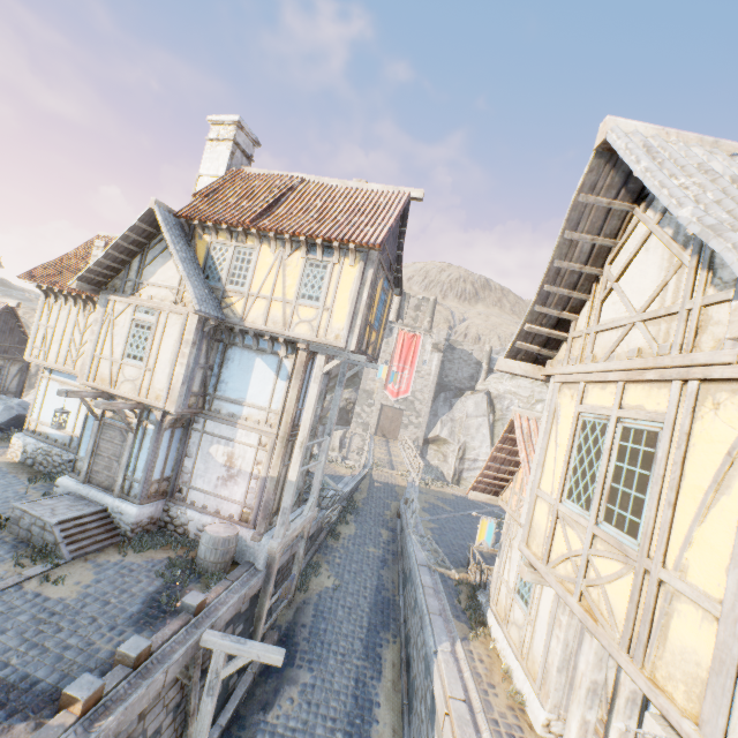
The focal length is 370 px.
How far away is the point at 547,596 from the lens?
8.49m

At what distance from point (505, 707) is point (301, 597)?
27.2 ft

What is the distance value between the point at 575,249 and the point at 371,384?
40631mm

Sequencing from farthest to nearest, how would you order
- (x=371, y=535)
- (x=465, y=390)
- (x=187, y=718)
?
(x=465, y=390) → (x=371, y=535) → (x=187, y=718)

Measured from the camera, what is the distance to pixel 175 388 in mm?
10945

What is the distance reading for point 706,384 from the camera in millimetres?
3447

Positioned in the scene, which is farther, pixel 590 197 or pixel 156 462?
pixel 156 462

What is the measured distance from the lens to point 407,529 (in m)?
17.0

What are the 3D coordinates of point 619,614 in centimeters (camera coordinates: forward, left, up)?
(383, -260, -254)

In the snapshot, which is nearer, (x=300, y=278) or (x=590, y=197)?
(x=590, y=197)

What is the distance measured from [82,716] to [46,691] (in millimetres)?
934

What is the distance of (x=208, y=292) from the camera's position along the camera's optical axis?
1120 cm

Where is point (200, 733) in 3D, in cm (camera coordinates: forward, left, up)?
(771, 353, -762)

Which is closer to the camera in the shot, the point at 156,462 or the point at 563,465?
the point at 563,465

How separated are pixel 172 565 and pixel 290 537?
329 cm

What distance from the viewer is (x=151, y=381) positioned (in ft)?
36.8

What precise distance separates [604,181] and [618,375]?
2.62m

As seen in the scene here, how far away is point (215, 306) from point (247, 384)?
8.51 ft

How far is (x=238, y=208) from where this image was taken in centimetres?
1205

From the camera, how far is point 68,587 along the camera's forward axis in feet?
27.8

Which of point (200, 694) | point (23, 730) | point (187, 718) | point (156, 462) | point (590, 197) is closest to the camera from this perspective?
point (590, 197)

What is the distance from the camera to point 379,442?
41.0 m

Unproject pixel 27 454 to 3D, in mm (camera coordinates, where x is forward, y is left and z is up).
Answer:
(14406, 13348, -3354)
